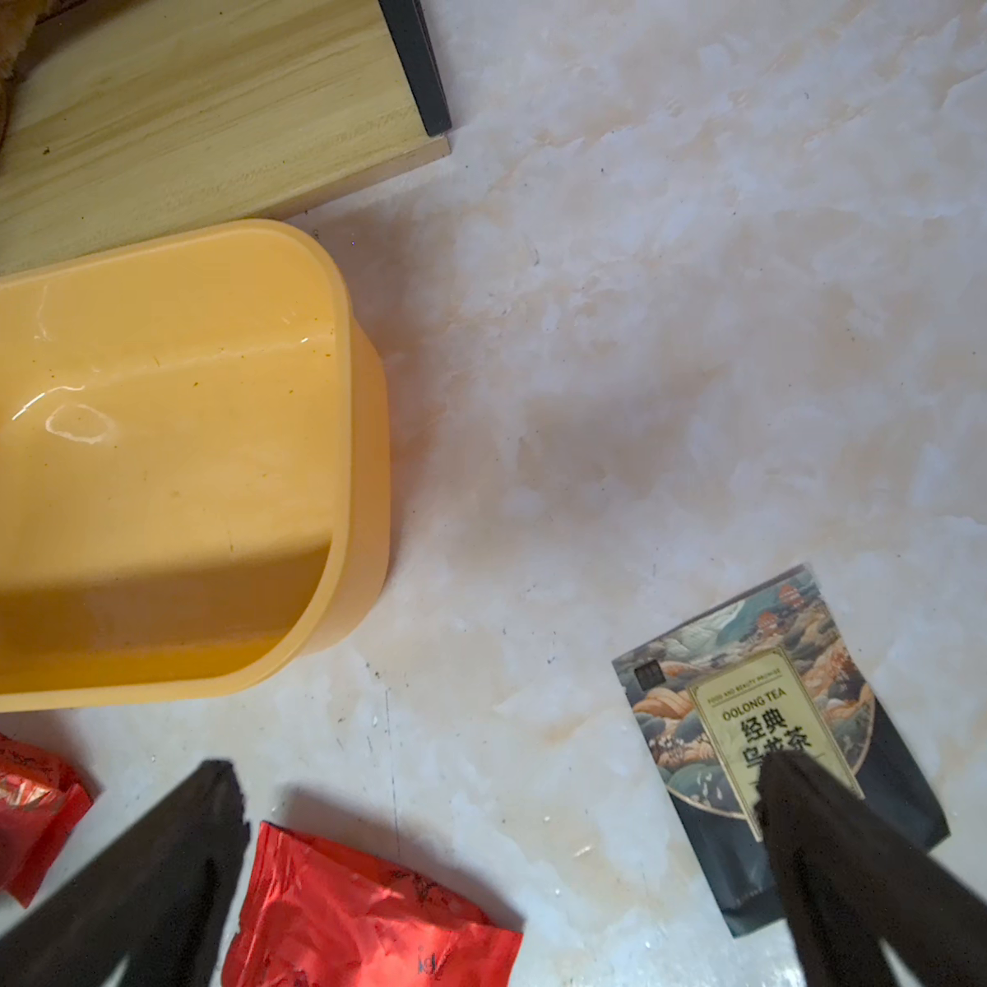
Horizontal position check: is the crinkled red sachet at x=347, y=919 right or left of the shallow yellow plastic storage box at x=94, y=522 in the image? Right.
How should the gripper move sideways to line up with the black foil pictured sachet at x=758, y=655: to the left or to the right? Right.
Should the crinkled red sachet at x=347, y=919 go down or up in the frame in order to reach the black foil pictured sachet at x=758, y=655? Up.
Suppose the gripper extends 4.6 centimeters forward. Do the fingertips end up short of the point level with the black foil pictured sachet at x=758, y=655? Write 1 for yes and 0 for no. 1
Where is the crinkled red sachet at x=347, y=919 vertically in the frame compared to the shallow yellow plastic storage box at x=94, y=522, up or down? Down.
